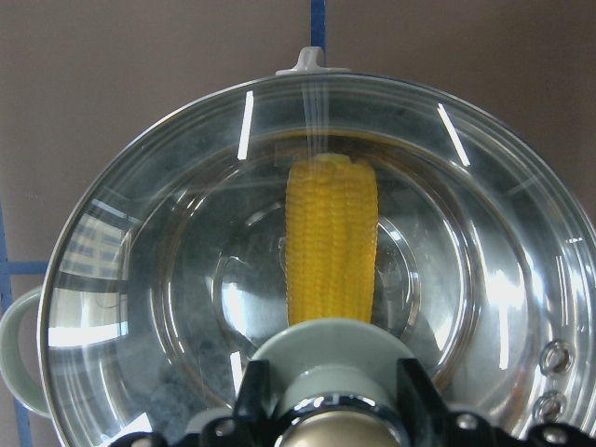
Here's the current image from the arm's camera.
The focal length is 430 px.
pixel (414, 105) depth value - 0.18 m
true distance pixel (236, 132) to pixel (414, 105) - 0.08 m
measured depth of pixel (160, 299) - 0.24 m
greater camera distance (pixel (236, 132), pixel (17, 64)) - pixel (17, 64)
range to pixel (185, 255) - 0.25 m
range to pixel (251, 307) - 0.29 m
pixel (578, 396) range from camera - 0.19 m
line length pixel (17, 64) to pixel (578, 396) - 0.39 m
